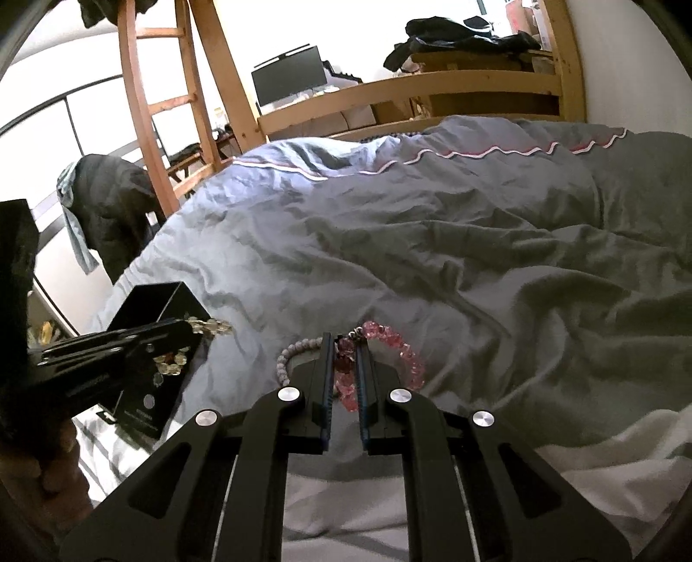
Between pixel [473, 165] and pixel [477, 387], the one closer to the camera is pixel [477, 387].
The z-distance from the camera to pixel [545, 438] is 10.6 centimetres.
In this image, the depth of pixel [171, 148] is roughly 201.2 centimetres.
From the lens, pixel [443, 448] is about 5.4 centimetres away.
The z-distance from the camera to pixel [248, 328] is 27.2 centimetres.
